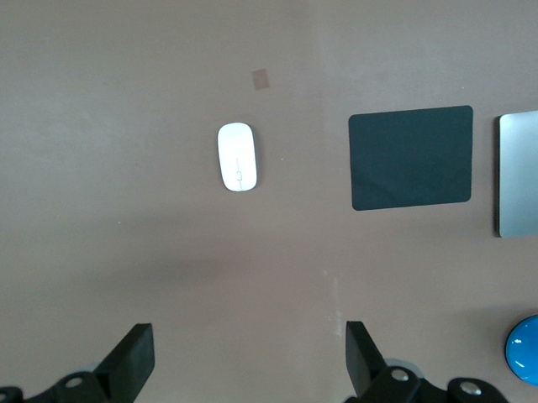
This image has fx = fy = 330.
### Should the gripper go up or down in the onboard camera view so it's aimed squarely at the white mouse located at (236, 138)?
up

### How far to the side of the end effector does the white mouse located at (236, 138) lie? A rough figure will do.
left 0.05 m

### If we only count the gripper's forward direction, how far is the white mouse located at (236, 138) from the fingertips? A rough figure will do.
0.38 m

